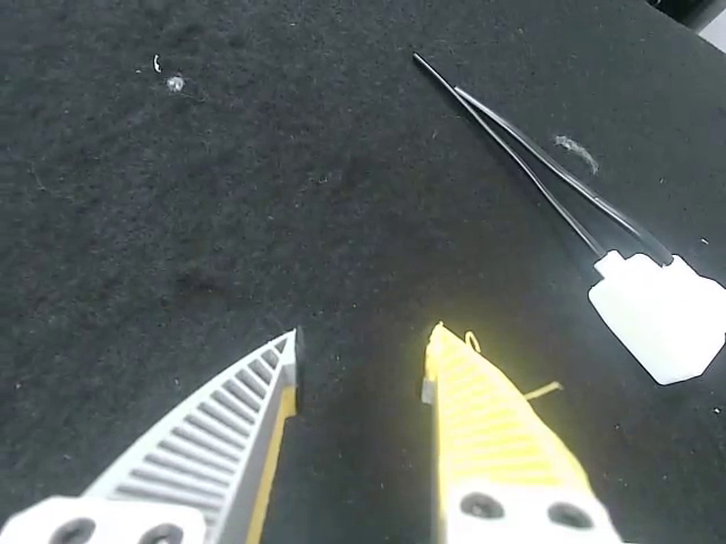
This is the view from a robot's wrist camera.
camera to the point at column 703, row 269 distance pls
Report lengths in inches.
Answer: approximately 9.7 in
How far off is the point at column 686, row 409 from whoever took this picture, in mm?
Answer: approximately 211 mm
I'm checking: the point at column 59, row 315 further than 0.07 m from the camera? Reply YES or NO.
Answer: YES
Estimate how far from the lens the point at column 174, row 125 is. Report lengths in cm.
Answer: approximately 19.8 cm
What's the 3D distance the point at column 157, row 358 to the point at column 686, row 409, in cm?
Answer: approximately 20.6 cm
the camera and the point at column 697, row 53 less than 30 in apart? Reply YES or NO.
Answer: YES
